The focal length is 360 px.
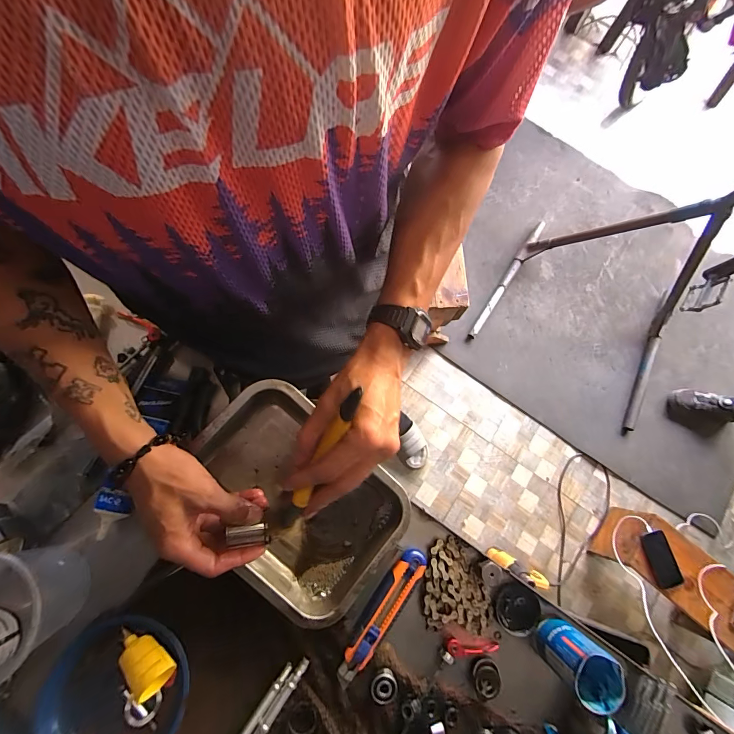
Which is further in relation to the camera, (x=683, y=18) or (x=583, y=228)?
(x=583, y=228)

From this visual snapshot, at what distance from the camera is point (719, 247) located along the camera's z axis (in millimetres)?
1609

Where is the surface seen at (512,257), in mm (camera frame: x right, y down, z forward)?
(654, -491, 1605)

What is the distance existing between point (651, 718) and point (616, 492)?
1.181 m

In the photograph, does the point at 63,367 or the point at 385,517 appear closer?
the point at 63,367

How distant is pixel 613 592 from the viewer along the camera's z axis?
1.310m

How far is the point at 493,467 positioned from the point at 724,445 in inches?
40.30

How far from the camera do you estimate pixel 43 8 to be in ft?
0.429

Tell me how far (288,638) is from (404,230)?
0.480m

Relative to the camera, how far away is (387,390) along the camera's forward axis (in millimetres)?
325

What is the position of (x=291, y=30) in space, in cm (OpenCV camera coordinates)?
(-3.3, -14.7, 15.6)

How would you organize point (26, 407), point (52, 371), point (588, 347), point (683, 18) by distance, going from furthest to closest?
point (588, 347)
point (683, 18)
point (26, 407)
point (52, 371)

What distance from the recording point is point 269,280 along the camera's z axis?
0.303 meters

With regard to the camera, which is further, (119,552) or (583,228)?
(583,228)

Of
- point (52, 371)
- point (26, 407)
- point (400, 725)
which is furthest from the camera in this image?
point (26, 407)

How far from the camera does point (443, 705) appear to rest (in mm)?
415

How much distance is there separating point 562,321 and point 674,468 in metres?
0.734

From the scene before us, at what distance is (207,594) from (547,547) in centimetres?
130.3

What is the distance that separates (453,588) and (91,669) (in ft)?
1.339

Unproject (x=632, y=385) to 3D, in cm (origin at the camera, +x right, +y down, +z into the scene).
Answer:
(112.3, 8.0, 151.6)

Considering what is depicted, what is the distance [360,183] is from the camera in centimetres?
26.4

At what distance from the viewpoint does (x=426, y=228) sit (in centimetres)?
34.4

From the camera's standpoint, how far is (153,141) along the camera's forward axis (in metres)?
0.178
